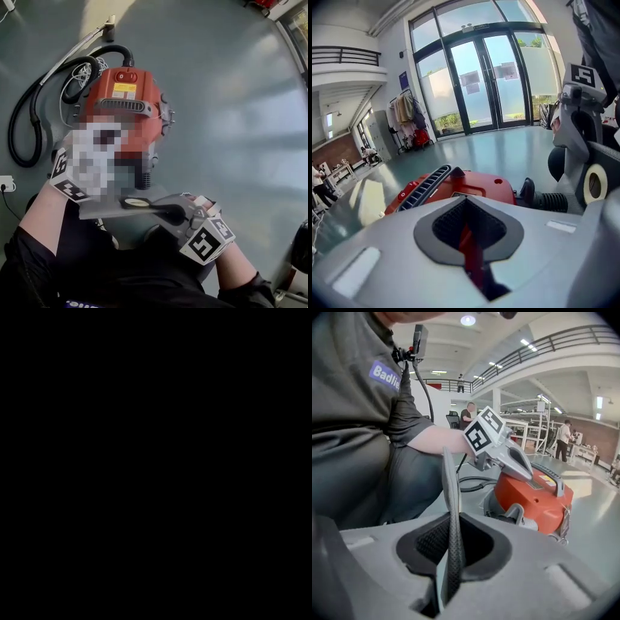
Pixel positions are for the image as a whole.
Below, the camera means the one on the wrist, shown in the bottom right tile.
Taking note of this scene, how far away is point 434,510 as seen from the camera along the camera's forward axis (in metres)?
0.611

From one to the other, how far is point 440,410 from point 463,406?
2879mm

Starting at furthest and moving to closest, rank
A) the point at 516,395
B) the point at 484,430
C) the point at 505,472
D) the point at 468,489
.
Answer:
the point at 516,395 > the point at 468,489 > the point at 505,472 > the point at 484,430

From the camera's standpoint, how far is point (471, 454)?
0.279 metres

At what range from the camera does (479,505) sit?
68.9 cm

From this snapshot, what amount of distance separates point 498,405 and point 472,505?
13.905 ft

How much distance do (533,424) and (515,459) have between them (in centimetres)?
336.6

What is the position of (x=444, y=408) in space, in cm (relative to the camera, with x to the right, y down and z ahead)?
(-93.1, -259.0, 358.8)

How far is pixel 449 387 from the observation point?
4.540m

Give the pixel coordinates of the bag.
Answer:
(451, 486)

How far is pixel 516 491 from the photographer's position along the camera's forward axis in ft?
0.593

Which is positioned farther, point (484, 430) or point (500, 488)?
point (500, 488)

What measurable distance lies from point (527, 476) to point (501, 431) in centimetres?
11.7

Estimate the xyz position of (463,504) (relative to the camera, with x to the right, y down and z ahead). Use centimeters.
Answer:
(-1.3, 30.5, 68.5)

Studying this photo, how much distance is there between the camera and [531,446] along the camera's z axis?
2880 millimetres

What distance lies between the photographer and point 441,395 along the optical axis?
336.7cm

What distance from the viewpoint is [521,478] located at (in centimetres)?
20.0

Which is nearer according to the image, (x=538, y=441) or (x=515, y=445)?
(x=515, y=445)
